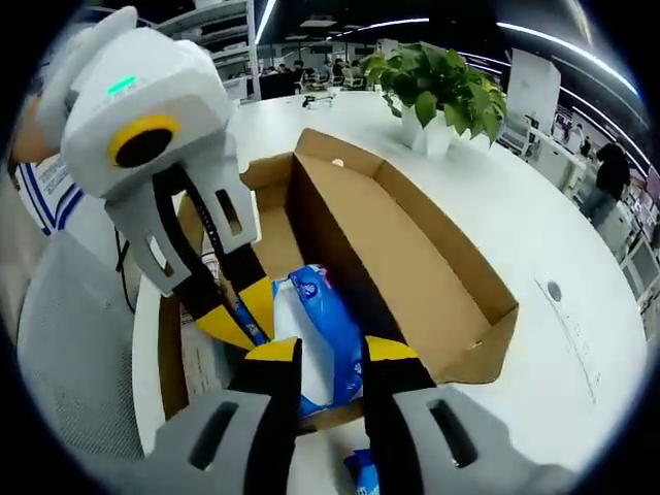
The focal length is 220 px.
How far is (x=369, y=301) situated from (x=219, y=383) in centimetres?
11.8

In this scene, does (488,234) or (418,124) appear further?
(418,124)

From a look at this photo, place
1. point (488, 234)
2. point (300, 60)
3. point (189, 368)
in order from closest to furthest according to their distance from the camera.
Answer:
point (189, 368), point (488, 234), point (300, 60)

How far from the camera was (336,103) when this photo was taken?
94.9 centimetres

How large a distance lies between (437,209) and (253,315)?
244mm

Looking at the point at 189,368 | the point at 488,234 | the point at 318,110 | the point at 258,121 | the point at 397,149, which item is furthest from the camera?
the point at 318,110

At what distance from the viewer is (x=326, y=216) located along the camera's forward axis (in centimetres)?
19.4

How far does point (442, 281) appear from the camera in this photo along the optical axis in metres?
0.193

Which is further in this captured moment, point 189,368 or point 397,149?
point 397,149

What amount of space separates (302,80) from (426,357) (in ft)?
20.113

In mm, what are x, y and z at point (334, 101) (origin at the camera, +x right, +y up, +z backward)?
(21, 765, -988)

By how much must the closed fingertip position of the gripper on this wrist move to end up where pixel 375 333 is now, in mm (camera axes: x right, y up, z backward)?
(19, -6, -10)

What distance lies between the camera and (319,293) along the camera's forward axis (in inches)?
6.69

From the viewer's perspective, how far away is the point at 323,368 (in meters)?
0.128

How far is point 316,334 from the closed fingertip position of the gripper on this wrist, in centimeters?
3.1

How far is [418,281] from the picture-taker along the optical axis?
0.166 meters

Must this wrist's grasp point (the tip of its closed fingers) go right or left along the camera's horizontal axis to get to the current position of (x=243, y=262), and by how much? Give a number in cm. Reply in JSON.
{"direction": "left", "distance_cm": 6.0}

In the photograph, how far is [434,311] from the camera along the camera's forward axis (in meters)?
0.142

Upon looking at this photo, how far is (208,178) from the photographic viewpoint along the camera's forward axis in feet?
0.319

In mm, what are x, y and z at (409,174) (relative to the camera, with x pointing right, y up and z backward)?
(161, 141, -407)

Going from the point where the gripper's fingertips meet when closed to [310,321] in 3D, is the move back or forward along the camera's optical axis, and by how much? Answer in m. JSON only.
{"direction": "forward", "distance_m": 0.027}

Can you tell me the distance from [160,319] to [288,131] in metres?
0.651

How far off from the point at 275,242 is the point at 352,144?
183 millimetres

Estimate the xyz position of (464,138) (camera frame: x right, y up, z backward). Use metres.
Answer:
(0.499, 0.393, -0.629)

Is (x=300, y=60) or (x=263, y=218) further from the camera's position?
(x=300, y=60)

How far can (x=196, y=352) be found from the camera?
120 mm

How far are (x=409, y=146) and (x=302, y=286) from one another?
19.85 inches
